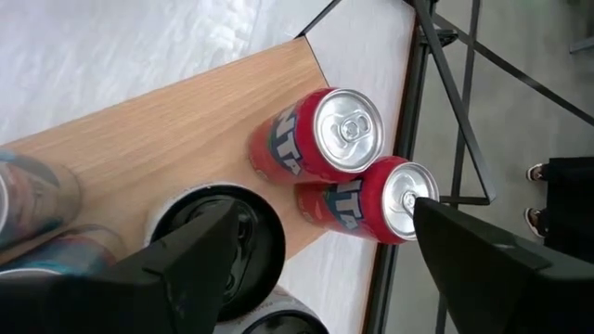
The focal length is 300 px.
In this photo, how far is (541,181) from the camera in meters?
2.09

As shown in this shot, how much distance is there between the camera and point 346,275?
0.38m

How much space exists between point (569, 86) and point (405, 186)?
3126 mm

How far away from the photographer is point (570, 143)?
233.2 cm

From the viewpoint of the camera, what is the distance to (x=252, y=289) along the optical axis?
13.0 centimetres

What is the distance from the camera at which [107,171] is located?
23.5 cm

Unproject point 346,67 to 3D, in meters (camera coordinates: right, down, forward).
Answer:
(0.066, -0.131, 0.395)

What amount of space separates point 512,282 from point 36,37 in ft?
1.17

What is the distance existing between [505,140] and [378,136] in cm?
219.6

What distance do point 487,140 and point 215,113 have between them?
6.704ft

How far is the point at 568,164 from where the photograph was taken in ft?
6.08

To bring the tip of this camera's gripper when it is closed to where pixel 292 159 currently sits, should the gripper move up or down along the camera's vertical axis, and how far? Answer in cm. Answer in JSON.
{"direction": "up", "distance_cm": 2.4}

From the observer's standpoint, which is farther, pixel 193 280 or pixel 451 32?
pixel 451 32

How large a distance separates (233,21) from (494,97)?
2116mm

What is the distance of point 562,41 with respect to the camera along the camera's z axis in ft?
7.94

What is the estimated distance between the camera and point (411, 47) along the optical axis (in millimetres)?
450

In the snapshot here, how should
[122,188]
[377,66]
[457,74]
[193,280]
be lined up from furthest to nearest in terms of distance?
[457,74], [377,66], [122,188], [193,280]

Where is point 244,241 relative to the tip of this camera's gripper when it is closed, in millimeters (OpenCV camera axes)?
(-33, 13, 20)

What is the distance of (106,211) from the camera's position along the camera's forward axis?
234 millimetres

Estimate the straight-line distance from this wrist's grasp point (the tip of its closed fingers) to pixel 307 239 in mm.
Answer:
202

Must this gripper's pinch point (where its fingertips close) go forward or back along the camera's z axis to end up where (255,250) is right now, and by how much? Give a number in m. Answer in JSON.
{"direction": "forward", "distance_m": 0.022}

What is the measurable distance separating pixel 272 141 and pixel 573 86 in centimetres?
323.6

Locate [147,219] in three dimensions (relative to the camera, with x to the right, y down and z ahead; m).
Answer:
(-0.122, 0.043, 0.246)

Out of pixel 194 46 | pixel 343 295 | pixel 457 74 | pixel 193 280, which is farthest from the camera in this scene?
pixel 457 74

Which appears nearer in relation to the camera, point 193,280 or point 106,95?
point 193,280

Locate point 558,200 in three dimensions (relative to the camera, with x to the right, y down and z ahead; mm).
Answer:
(1662, 213, 1895)

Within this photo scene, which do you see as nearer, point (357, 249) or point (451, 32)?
point (357, 249)
